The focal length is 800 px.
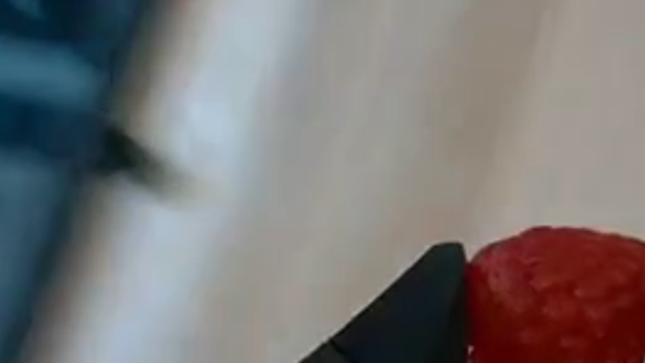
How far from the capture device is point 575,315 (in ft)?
0.28

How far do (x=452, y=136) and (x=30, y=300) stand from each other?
0.810 feet

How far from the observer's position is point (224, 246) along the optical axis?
1.124ft

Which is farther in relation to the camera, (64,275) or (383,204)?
(64,275)

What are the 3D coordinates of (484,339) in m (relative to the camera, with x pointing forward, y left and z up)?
(0.089, -0.018, -0.018)

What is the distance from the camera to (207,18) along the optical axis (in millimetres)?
392

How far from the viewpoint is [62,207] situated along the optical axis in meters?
0.43

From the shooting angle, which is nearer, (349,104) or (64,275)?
(349,104)

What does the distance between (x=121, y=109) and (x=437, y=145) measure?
0.19 m

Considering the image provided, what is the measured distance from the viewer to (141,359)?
0.36m

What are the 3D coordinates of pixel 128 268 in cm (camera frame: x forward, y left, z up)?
(37.9, 8.4, -3.8)

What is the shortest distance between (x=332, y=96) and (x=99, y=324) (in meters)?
0.15

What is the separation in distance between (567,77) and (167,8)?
0.757 ft

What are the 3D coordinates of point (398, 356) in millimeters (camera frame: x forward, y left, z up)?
(72, -7, -16)

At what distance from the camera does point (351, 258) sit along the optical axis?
0.973ft

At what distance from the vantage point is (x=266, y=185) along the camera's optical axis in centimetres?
33.6

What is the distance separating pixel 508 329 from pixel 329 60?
0.834ft

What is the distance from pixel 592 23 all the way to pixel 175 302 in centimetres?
20.7

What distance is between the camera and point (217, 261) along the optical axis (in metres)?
0.34

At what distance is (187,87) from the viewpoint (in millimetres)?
387
